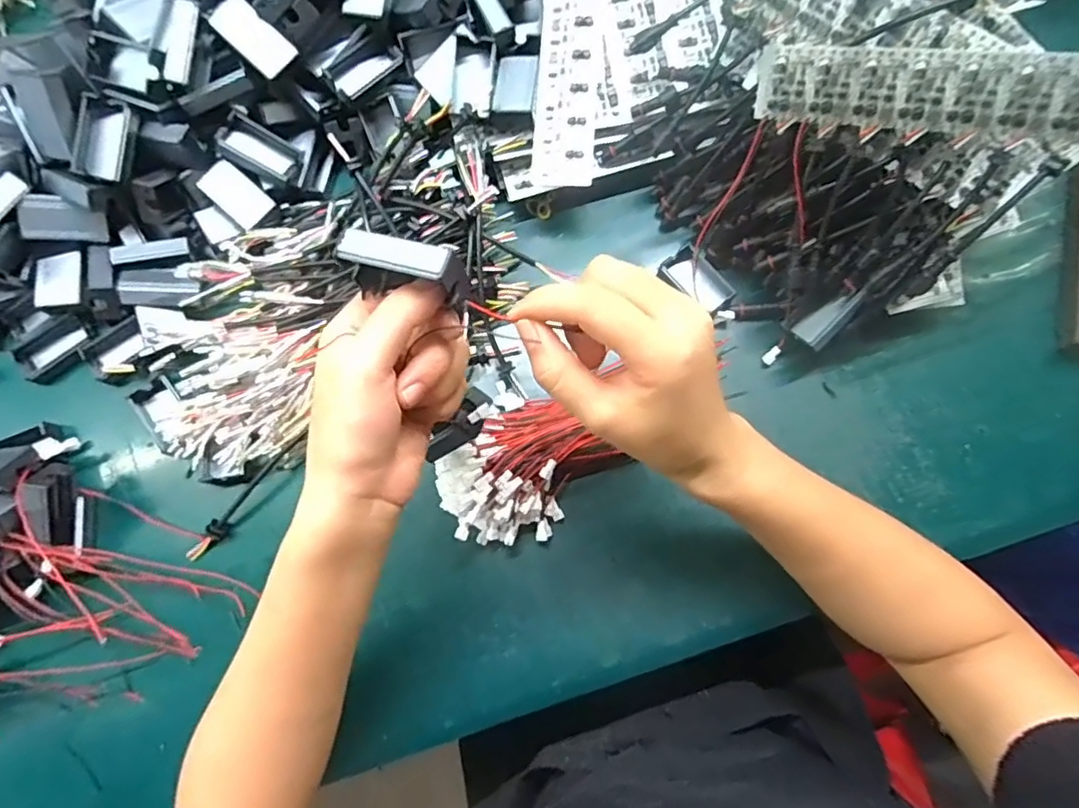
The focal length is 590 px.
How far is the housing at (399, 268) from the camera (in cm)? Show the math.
Opposite edges: (334, 254), (469, 281)
Physical size ≈ 6.0 cm
Size in the image = √((469 - 334)² + (281 - 254)²) = 138 px
Distance from the camera = focal length · physical size / size in the image = 590 · 6.0 / 138 = 25.7 cm
